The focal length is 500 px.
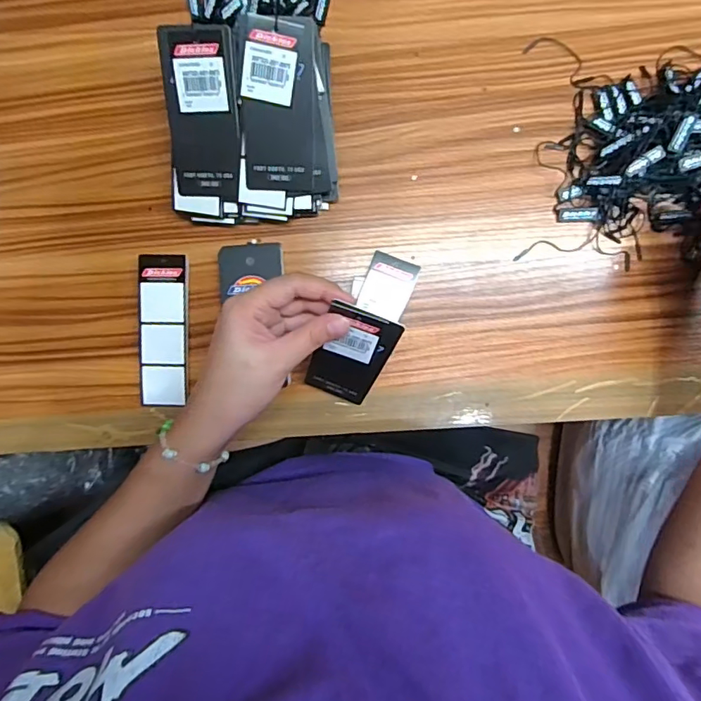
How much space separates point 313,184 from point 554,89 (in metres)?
0.197

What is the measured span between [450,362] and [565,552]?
996 millimetres

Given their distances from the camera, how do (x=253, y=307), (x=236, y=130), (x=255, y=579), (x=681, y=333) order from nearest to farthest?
(x=255, y=579)
(x=253, y=307)
(x=236, y=130)
(x=681, y=333)

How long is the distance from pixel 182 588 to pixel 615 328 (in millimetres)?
350

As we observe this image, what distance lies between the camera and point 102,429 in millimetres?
420

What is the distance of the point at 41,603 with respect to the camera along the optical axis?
13.31 inches

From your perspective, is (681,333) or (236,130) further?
(681,333)

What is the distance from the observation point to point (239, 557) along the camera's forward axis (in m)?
0.275

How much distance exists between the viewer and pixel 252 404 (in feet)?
1.032

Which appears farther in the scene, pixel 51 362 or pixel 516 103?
pixel 51 362

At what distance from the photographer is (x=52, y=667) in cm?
23.5

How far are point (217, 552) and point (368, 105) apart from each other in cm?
33.1

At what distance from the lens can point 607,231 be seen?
0.384m

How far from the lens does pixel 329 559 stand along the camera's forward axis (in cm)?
27.3

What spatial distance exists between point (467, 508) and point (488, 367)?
127 millimetres

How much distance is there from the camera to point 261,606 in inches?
9.81

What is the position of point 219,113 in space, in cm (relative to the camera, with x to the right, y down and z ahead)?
(-9.1, -16.6, 35.1)

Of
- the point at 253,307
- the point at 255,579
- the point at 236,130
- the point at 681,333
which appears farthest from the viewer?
the point at 681,333

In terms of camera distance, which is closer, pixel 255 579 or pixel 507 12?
pixel 255 579

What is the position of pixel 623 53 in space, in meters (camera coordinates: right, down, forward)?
(0.204, -0.222, 0.376)

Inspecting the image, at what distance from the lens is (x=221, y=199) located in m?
0.379

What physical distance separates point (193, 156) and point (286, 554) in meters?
0.280

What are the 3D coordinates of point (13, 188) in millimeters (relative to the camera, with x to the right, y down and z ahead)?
(-276, -133, 411)
